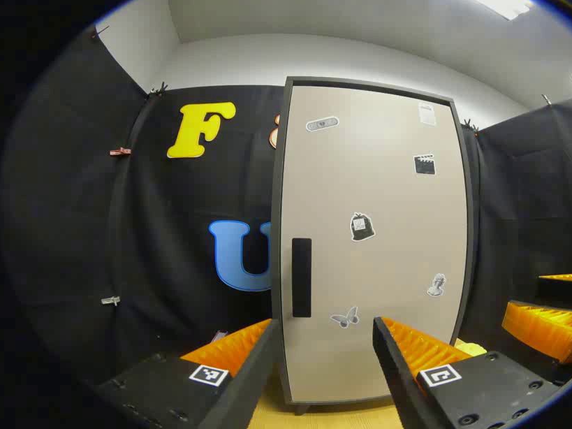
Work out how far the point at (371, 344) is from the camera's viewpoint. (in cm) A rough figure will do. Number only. 34
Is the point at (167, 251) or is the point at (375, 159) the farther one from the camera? point at (167, 251)
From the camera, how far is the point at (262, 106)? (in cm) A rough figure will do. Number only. 92
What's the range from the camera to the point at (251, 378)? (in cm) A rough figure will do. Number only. 8
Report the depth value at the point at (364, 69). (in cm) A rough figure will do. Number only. 110
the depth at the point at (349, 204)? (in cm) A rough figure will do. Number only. 36
